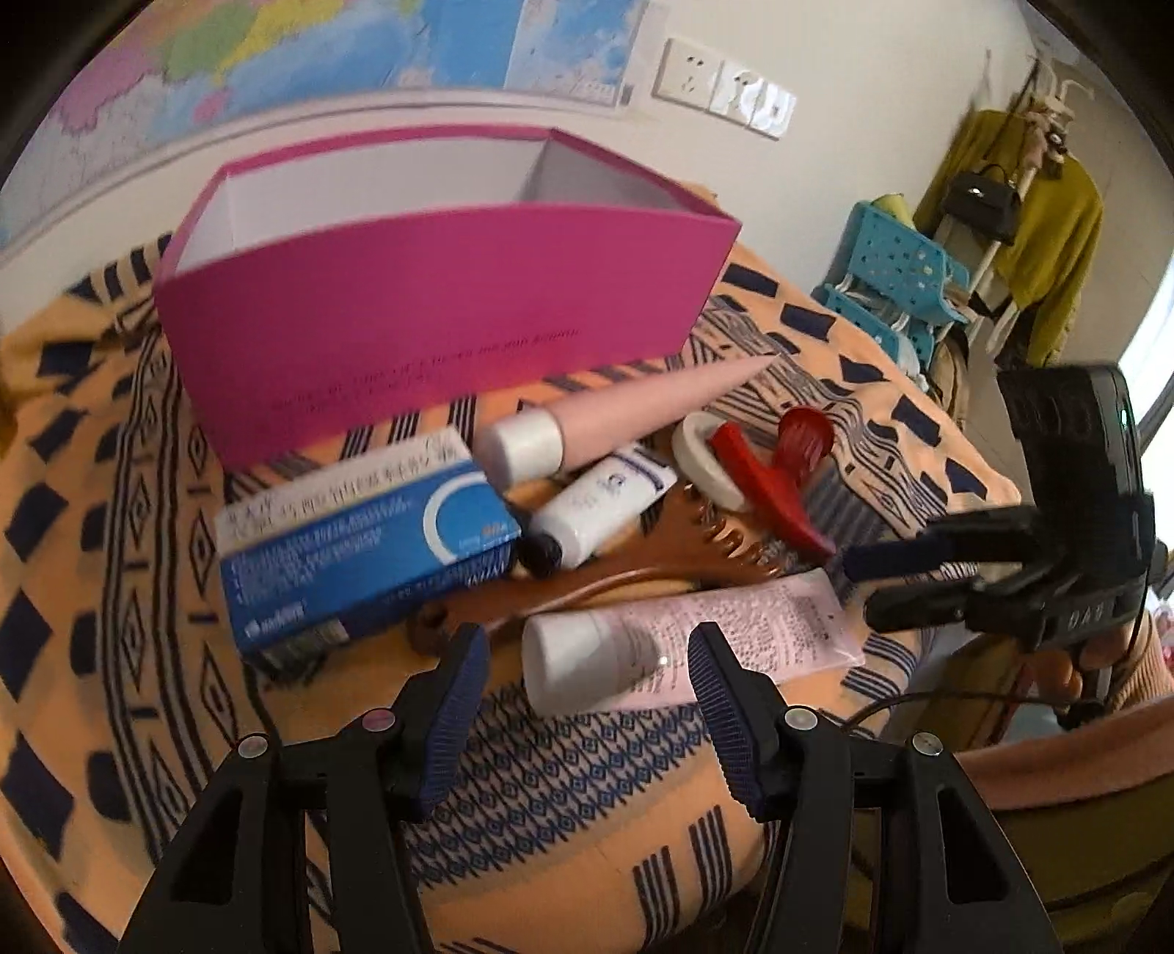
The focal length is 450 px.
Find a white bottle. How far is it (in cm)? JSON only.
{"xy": [629, 478], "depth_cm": 19.1}
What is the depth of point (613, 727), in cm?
14.4
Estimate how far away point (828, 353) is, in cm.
36.9
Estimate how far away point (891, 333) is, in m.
0.70
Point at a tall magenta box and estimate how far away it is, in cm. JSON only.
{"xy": [340, 282], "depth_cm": 13.1}
